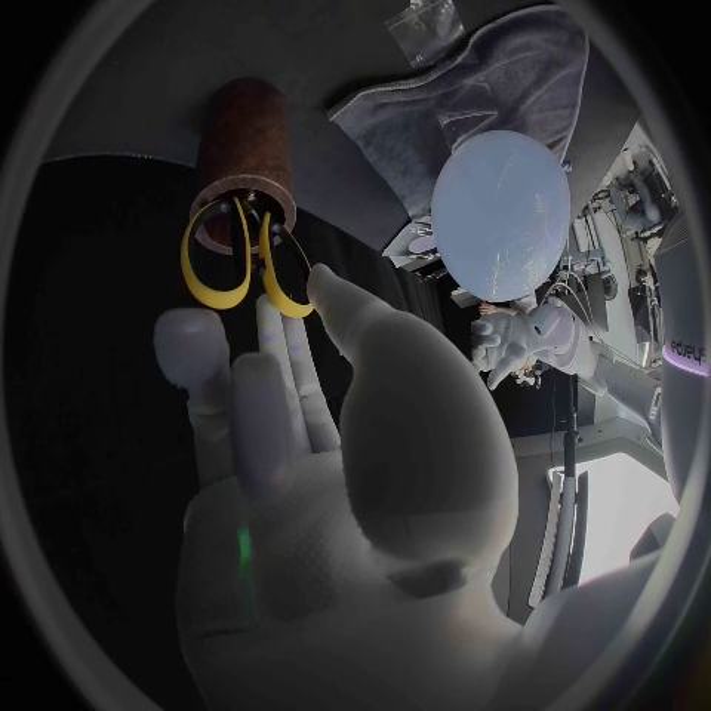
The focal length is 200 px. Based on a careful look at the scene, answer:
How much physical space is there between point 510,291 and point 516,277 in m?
0.021

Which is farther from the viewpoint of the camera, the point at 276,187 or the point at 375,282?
the point at 375,282

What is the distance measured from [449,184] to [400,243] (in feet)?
0.948

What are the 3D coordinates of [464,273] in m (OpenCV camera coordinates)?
(0.142, -0.082, 0.219)

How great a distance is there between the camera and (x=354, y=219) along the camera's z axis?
353 mm

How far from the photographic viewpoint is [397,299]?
4.496 ft

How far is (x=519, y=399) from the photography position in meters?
2.239

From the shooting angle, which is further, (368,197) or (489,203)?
(368,197)

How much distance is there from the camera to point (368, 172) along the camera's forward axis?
0.250 m

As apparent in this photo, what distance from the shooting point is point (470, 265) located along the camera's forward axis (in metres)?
0.204

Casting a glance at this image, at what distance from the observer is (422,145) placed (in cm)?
20.5

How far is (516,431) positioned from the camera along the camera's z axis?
2.262 m

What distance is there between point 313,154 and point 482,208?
20.5 centimetres

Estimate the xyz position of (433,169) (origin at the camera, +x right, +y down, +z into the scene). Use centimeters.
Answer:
(12.9, -23.3, 24.8)

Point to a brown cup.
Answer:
(245, 141)

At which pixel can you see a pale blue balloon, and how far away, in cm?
[501,208], 14.4 cm

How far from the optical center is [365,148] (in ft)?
0.675

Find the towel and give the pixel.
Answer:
(474, 89)

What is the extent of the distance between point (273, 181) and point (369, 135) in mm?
163

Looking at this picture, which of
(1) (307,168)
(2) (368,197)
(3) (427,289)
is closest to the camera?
(1) (307,168)
